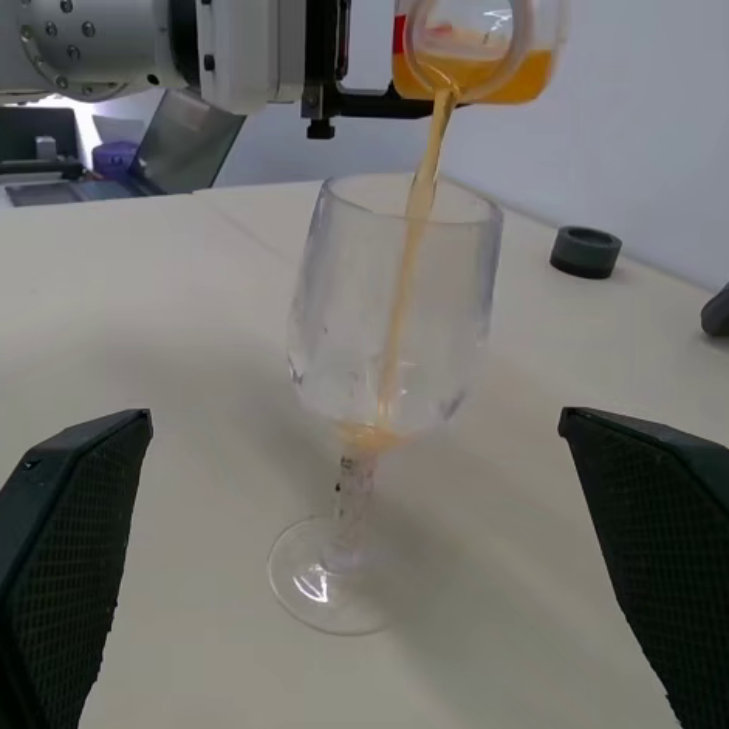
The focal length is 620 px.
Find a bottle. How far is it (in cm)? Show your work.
Location: (494, 47)
Opposite edges: (393, 52), (557, 52)
Apparent size = 557 - 393 = 164 px
Physical size ≈ 5.1 cm
Distance = focal length × physical size / apparent size = 620 × 5.1 / 164 = 19.3 cm
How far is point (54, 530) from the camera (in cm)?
6.6
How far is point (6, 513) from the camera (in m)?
0.07
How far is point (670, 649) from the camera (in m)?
0.07
